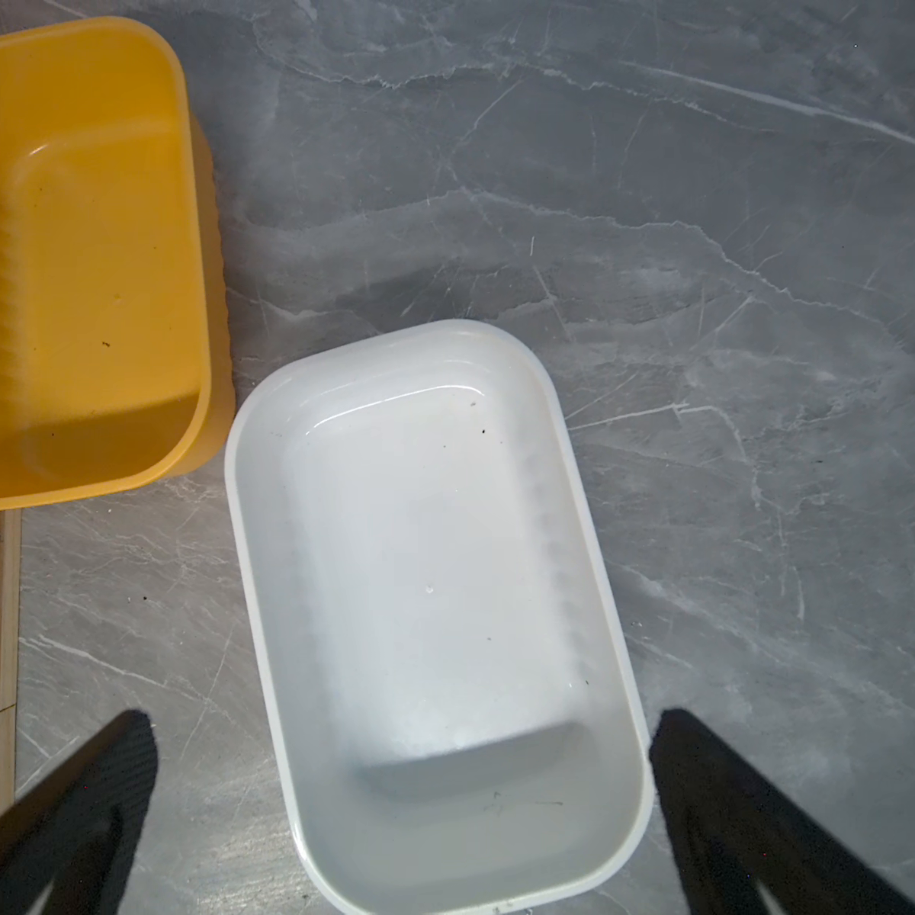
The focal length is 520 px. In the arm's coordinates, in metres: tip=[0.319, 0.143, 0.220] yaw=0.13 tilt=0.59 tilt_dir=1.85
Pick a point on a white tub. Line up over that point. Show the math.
White tub: at (440, 555)
Spot straight below the gripper: (430, 579)
Error right in the picture ~ 0.006 m
Error up in the picture ~ 0.013 m
Picture right, in the arm's axes = (cos(yaw), sin(yaw)) = (cos(0.13), sin(0.13)) = (0.992, 0.130)
Picture up, in the arm's axes = (-sin(yaw), cos(yaw)) = (-0.130, 0.992)
Move = error right * picture right + error up * picture up = 0.006 * (0.992, 0.130) + 0.013 * (-0.130, 0.992) = (0.004, 0.014) m
New position = tip + move = (0.319, 0.143) + (0.004, 0.014) = (0.323, 0.157) m
Distance to move = sqrt(0.004**2 + 0.014**2) = 0.015 m
Already lined up (within 0.02 m)? 0.015 < 0.02, so yes
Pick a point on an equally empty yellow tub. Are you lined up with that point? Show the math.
Equally empty yellow tub: at (51, 277)
Spot straight below the gripper: (430, 579)
Error right in the picture ~ -0.246 m
Error up in the picture ~ 0.180 m
Picture right, in the arm's axes = (cos(yaw), sin(yaw)) = (cos(0.13), sin(0.13)) = (0.992, 0.130)
Picture up, in the arm's axes = (-sin(yaw), cos(yaw)) = (-0.130, 0.992)
Move = error right * picture right + error up * picture up = -0.246 * (0.992, 0.130) + 0.180 * (-0.130, 0.992) = (-0.267, 0.147) m
New position = tip + move = (0.319, 0.143) + (-0.267, 0.147) = (0.052, 0.290) m
Distance to move = sqrt((-0.267)**2 + 0.147**2) = 0.305 m
Lined up (within 0.02 m)? 0.305 >= 0.02, so no
